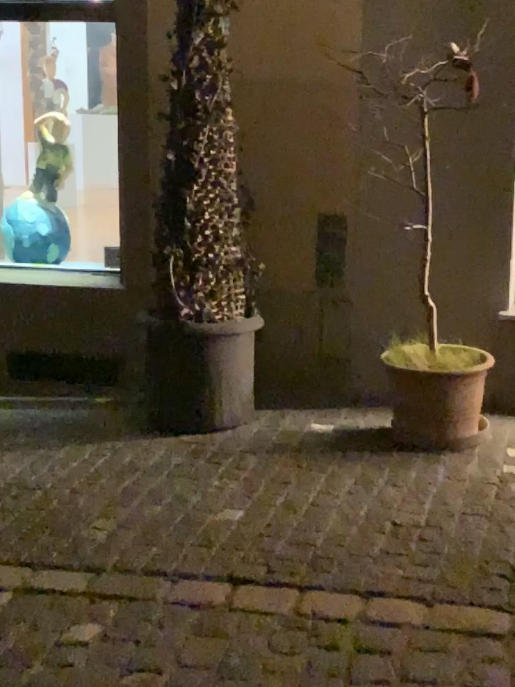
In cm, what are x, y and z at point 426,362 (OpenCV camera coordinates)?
(70, 8, 460)

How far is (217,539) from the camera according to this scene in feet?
12.7

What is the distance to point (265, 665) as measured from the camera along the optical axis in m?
3.03

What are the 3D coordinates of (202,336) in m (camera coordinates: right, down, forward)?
(-0.24, -0.03, 4.93)

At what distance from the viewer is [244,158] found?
4.97 meters

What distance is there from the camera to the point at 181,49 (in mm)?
4870

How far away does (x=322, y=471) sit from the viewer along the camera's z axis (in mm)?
4458

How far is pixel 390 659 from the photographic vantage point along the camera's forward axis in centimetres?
304

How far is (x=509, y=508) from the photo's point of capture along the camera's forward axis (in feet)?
13.2

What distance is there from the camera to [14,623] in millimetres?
3326

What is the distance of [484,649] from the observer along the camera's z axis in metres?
3.08
